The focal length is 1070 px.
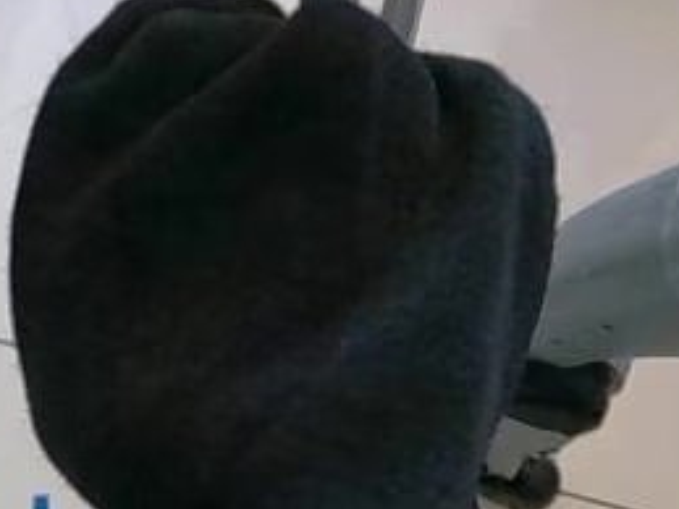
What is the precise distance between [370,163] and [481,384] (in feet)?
0.055

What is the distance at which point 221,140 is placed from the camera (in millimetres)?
76

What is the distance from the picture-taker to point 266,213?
75mm

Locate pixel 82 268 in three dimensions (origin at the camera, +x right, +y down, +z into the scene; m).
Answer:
(-0.018, 0.001, 0.075)

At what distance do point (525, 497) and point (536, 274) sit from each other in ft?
2.867

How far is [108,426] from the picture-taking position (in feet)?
0.225

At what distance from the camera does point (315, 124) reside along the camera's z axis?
0.076 meters

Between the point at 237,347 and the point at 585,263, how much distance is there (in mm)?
494

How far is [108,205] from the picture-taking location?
0.250 feet

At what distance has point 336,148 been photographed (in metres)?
0.075

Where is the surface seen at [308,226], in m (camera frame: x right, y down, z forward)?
(-0.002, -0.002, 0.074)

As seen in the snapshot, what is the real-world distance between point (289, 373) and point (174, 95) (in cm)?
2.5

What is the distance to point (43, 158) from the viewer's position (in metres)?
0.084

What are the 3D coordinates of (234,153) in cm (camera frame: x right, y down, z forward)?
(-0.8, -0.7, 7.6)

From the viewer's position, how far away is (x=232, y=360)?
2.73 inches

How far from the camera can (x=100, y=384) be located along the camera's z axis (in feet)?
0.229
